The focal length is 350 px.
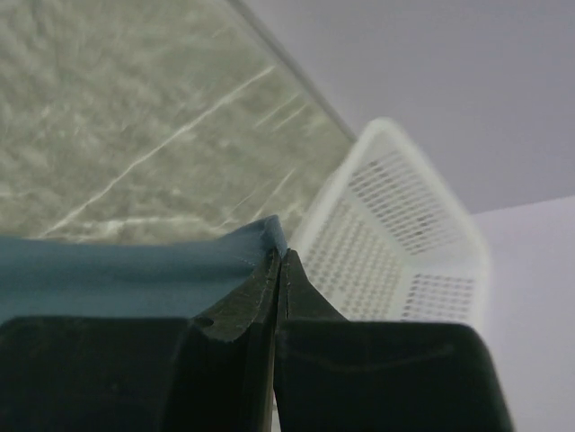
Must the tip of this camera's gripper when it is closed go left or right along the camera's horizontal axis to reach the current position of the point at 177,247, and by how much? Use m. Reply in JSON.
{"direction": "left", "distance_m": 0.093}

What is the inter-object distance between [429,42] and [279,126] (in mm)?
188

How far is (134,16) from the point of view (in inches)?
13.62

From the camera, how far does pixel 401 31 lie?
380 millimetres

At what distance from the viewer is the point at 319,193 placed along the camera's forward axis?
44.0cm

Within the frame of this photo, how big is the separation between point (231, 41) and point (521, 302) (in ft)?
1.51

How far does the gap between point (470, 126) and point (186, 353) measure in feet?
1.55

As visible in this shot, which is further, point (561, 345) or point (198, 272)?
point (561, 345)

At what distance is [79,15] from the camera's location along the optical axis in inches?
12.41

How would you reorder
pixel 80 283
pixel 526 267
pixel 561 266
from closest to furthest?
1. pixel 80 283
2. pixel 561 266
3. pixel 526 267

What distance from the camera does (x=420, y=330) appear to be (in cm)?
3.3

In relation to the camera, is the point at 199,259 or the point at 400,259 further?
the point at 400,259

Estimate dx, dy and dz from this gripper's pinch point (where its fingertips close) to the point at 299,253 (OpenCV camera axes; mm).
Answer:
(9, 13, 133)

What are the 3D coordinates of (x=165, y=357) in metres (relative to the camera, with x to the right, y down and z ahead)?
(-0.012, 0.013, 0.032)

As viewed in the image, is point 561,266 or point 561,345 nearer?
point 561,345

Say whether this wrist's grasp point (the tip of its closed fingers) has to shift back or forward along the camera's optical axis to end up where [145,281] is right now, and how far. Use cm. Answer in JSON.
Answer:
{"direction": "forward", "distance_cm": 13.2}

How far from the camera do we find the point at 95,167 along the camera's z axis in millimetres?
300

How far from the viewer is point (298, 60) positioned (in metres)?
0.47

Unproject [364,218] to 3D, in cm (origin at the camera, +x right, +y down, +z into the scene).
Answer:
(9.5, 0.6, 48.1)

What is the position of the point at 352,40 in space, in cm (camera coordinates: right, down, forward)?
(6.8, -20.5, 41.5)

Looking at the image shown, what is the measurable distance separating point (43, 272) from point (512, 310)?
18.97 inches

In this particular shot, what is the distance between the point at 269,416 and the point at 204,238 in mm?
278

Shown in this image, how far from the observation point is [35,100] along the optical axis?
0.28 metres

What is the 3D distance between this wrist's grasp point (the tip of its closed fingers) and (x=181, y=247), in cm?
17.1

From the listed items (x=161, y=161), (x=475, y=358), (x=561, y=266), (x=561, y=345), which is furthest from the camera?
(x=561, y=266)

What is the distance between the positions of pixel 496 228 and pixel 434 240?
0.330ft

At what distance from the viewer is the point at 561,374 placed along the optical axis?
35.1 centimetres
